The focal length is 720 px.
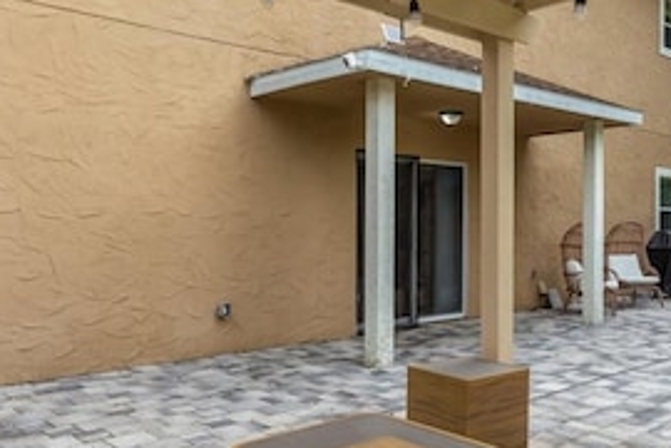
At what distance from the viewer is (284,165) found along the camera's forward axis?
8.20m

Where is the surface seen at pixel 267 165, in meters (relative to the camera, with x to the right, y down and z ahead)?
(-0.67, -0.63, 8.08)

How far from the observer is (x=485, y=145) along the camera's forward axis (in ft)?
17.7

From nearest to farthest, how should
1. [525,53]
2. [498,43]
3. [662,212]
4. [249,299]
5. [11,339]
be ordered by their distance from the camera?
[498,43], [11,339], [249,299], [525,53], [662,212]

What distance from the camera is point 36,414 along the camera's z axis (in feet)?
18.4

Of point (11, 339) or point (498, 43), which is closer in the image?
point (498, 43)

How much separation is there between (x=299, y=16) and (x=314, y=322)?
3.47 meters

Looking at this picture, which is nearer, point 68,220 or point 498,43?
point 498,43

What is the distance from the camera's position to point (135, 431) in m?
5.03

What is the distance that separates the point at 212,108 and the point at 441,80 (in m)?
2.37

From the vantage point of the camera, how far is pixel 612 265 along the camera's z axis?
11065mm

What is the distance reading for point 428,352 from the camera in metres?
7.55

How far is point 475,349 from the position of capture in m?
7.66

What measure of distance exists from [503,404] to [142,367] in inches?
163

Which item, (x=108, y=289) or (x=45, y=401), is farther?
(x=108, y=289)

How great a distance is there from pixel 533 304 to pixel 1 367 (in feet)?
23.3

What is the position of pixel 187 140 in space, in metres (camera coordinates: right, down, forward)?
(-1.40, -0.82, 7.57)

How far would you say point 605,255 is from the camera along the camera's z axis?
10.6 meters

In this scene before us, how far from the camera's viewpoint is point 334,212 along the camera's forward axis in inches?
336

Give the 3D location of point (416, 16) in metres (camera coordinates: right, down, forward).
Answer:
(0.54, -1.33, 4.62)

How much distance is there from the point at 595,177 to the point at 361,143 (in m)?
3.30

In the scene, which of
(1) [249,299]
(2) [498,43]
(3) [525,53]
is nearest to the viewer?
(2) [498,43]

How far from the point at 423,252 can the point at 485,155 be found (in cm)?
416
